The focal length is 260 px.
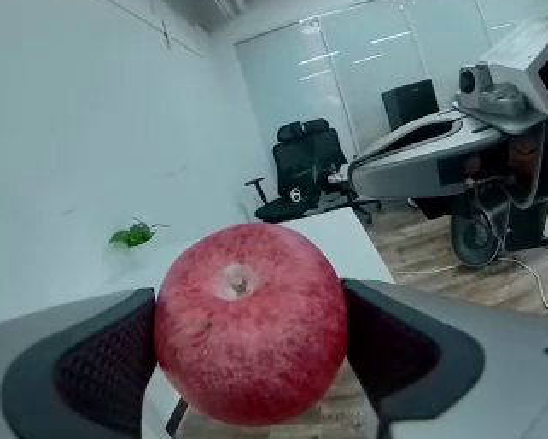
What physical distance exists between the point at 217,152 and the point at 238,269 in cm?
234.4

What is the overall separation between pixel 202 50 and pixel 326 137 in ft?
5.776

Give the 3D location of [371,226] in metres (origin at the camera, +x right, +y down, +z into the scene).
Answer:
(0.954, 0.084, 2.519)

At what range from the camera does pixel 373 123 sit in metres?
2.938

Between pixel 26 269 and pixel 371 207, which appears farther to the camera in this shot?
pixel 371 207

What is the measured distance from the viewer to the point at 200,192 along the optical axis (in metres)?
1.813

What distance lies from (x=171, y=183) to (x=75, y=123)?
2.290 feet

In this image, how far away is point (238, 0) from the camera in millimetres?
2239

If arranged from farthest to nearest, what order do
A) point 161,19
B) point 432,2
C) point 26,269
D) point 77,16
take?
point 432,2 → point 161,19 → point 77,16 → point 26,269

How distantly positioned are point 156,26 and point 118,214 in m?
1.501

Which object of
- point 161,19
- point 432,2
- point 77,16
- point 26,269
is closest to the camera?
point 26,269

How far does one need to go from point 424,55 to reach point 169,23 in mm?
2934

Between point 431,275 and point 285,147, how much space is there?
1824mm

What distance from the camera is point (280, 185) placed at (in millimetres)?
2713

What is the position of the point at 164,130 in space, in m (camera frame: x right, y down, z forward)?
(-0.686, -0.545, 1.452)

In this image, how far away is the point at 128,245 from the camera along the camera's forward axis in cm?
96.5

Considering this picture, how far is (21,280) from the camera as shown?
0.553 meters

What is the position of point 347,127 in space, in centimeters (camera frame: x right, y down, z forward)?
(92.2, -110.3, 298.7)

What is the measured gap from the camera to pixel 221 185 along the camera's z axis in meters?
2.247

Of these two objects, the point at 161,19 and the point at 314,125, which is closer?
the point at 161,19

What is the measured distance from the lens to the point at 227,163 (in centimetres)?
252.3

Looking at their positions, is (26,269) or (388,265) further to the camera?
(388,265)

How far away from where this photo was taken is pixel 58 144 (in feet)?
2.356
